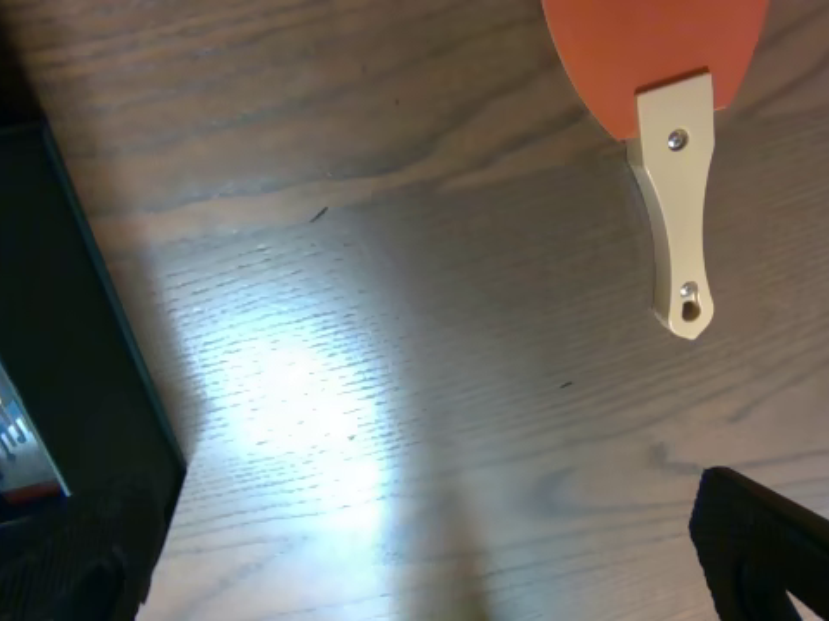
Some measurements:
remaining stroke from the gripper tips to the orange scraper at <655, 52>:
0.18 m
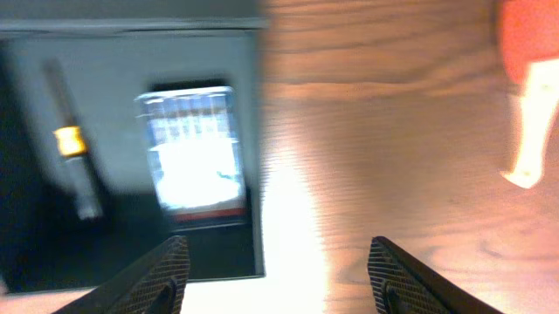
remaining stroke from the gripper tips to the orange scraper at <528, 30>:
0.19 m
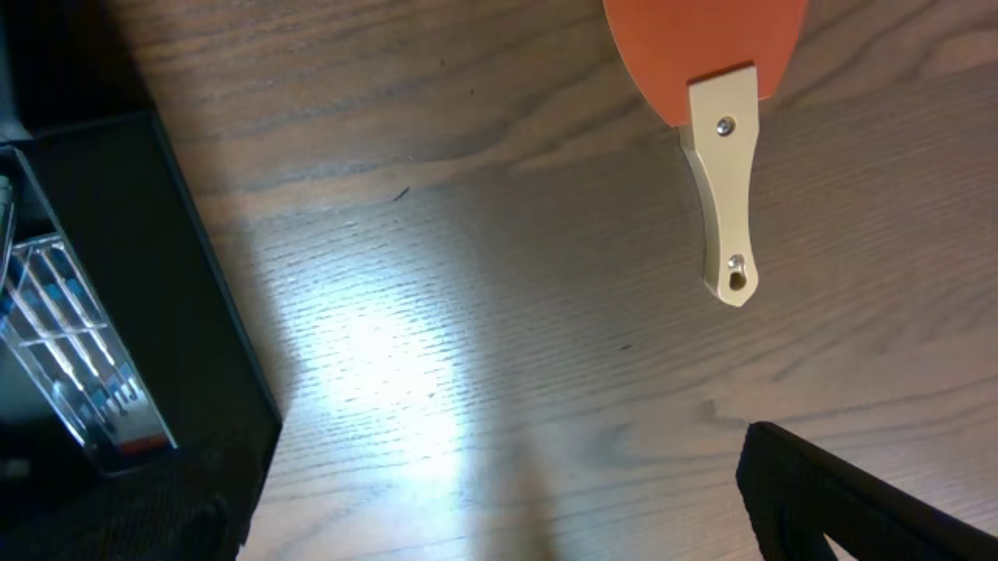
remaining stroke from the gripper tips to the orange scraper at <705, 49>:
0.18 m
